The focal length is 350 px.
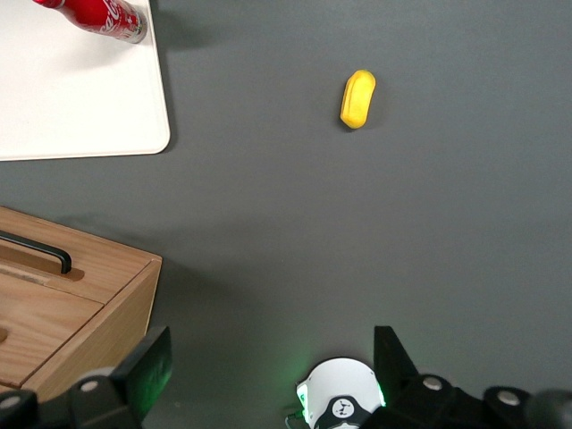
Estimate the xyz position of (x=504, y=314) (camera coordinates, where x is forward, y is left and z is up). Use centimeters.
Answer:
(65.4, -41.0, -19.0)

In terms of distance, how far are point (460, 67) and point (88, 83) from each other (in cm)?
57.8

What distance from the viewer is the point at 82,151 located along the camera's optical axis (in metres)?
0.57

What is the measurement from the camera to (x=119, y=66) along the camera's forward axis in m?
0.53

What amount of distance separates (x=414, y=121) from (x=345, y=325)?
1.299 ft

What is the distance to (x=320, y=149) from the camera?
56.4 cm

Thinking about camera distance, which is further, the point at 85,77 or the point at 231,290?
the point at 231,290

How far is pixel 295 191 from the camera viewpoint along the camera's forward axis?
58.8 centimetres

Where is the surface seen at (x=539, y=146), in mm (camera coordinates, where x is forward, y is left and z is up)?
(552, -403, 111)

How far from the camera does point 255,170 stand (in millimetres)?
578

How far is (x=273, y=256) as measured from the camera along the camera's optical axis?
2.063ft

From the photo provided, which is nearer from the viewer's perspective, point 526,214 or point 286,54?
point 286,54

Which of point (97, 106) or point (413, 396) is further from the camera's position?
point (97, 106)

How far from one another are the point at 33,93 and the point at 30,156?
0.11m

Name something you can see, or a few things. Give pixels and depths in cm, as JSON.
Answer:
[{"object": "coke bottle", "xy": [98, 16], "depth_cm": 41.0}, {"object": "wooden drawer cabinet", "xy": [62, 303], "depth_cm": 45.1}, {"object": "cream tray", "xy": [71, 98], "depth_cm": 54.8}]

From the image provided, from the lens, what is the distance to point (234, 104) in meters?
0.55

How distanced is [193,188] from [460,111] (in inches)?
17.84

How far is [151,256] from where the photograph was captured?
626 millimetres
